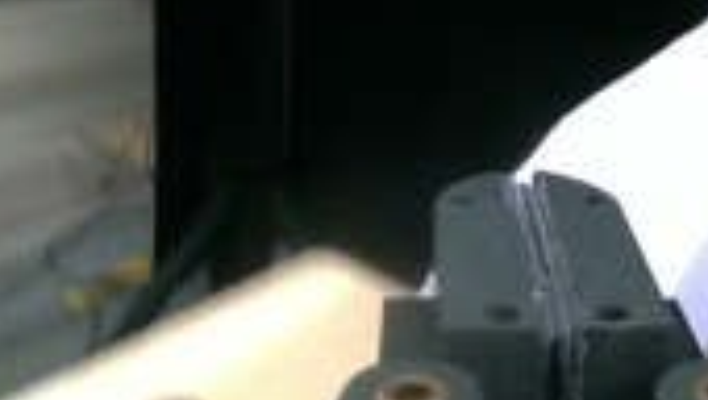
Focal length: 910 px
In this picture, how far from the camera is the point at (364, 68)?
Looks like 161.8 centimeters.
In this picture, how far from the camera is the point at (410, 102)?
Looks like 157.4 centimeters.
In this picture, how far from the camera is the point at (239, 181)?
Looks like 176.0 centimeters.
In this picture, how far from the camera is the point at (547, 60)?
Looks like 138.8 centimeters.
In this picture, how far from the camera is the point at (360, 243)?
Looks like 173.8 centimeters.
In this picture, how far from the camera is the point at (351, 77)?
Looks like 164.0 centimeters.
